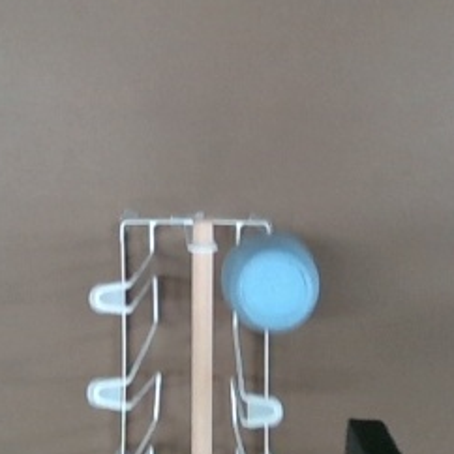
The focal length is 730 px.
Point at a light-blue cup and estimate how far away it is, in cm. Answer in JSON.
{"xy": [269, 272], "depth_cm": 49.4}
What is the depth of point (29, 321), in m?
0.660
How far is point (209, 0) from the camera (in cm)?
64.9
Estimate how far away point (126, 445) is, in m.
0.663
